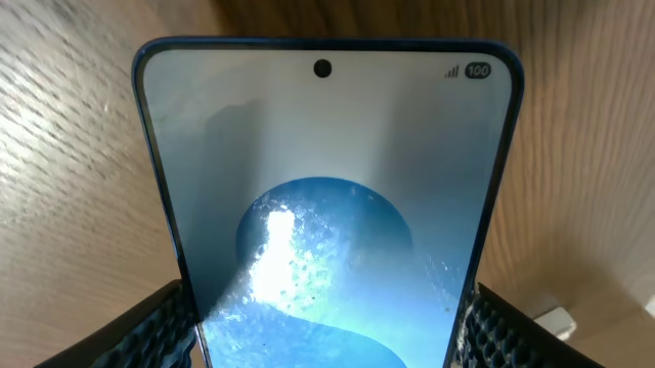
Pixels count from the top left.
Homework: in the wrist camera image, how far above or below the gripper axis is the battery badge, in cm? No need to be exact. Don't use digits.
up six centimetres

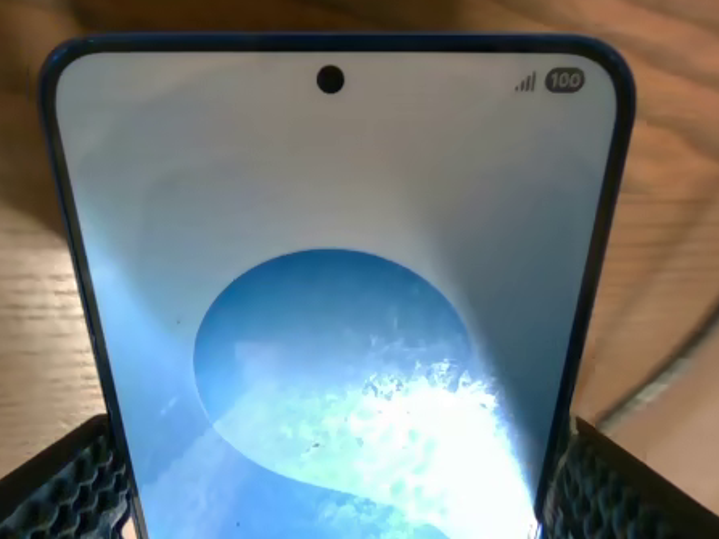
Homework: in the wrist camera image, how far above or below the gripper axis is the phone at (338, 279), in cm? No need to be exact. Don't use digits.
up four centimetres

